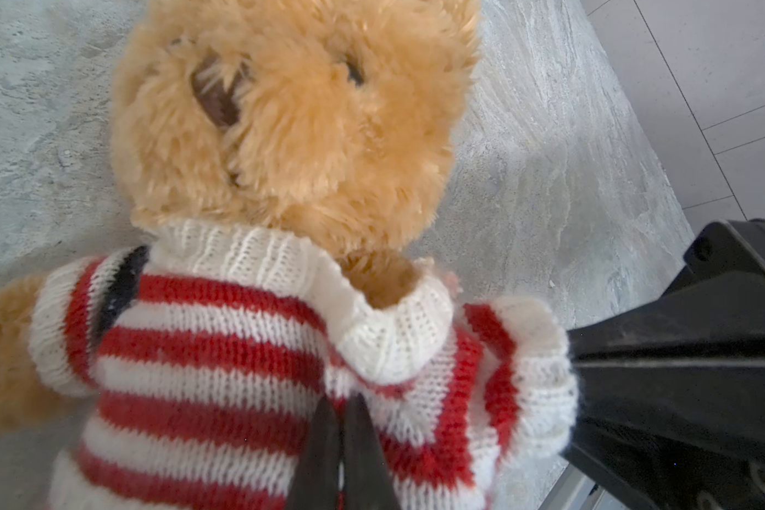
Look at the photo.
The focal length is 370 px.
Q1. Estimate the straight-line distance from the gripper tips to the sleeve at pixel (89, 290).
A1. 8.2 centimeters

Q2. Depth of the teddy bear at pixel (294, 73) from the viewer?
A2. 9.9 centimeters

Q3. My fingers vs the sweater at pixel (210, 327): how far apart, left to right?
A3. 3.1 centimeters left

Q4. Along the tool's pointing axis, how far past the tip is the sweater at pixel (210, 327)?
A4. 0.8 centimeters

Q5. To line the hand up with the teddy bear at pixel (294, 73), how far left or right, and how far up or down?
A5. 1.1 centimeters left / 7.2 centimeters up

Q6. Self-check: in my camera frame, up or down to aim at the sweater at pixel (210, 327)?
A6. up

